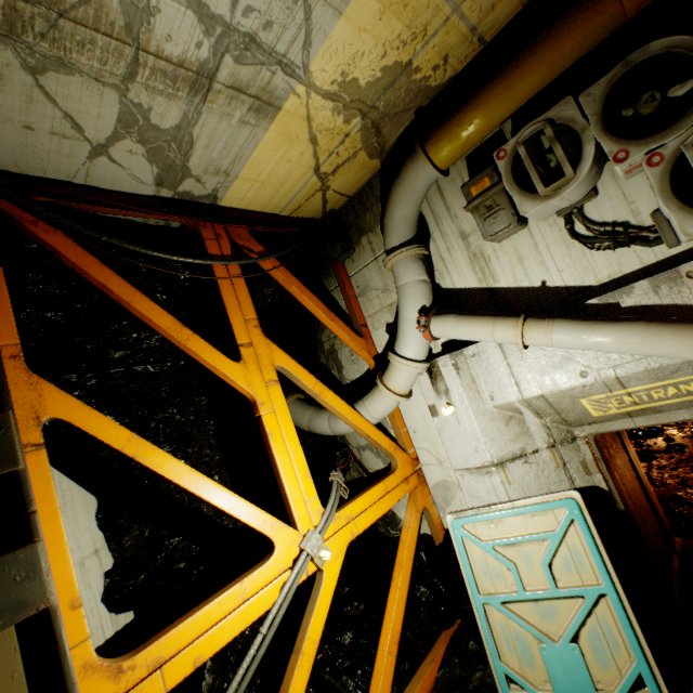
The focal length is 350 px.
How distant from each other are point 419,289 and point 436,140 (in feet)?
5.90

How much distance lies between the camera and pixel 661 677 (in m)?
3.40

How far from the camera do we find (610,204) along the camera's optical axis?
3.70 metres

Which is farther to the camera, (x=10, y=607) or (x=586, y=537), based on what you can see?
(x=586, y=537)

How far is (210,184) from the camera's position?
450cm

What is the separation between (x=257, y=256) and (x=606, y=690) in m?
6.47

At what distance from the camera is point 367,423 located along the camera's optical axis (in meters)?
5.38

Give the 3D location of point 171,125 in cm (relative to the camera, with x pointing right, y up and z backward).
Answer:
(-177, 224, -351)

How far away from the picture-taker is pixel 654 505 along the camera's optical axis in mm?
5301

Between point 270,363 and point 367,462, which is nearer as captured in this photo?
point 270,363

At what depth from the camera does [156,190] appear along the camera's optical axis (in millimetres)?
4262

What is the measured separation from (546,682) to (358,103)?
270 inches

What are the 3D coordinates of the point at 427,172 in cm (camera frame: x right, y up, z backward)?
(103, 222, -443)

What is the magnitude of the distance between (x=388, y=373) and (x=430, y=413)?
3.64 feet

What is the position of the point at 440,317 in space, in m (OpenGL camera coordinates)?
(1.25, 0.38, -4.61)

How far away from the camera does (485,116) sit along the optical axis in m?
3.83

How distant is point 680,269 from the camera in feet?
10.5

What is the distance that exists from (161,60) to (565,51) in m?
3.68

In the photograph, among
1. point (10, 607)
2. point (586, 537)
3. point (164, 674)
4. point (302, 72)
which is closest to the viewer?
point (10, 607)

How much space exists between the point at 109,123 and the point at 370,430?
15.7ft

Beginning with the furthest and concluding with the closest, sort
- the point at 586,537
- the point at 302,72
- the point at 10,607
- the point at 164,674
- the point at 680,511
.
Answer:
the point at 680,511, the point at 586,537, the point at 302,72, the point at 164,674, the point at 10,607

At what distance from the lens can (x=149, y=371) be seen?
4.89 metres

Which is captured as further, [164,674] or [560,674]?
[560,674]
